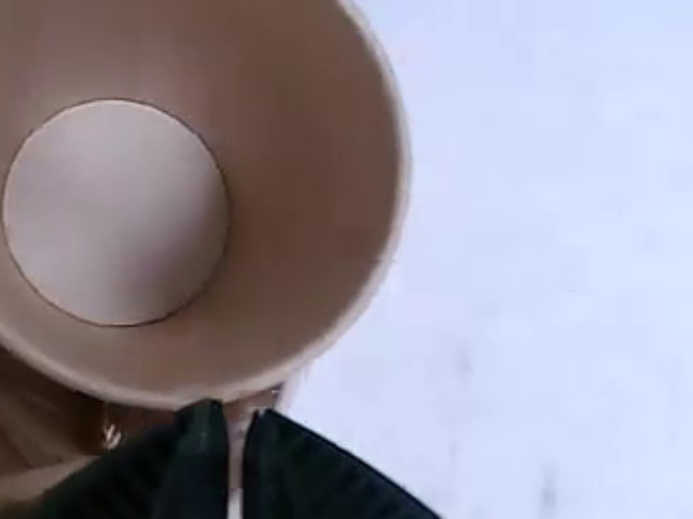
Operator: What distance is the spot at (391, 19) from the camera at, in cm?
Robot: Somewhere near 34.5 cm.
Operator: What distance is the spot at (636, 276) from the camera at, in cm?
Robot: Somewhere near 32.6 cm.
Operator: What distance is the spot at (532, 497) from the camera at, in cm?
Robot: Somewhere near 30.4 cm.
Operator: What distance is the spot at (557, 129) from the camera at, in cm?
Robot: Somewhere near 33.8 cm.
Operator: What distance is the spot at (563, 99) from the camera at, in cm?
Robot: Somewhere near 34.2 cm.
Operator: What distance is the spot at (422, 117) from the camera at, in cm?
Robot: Somewhere near 33.6 cm.
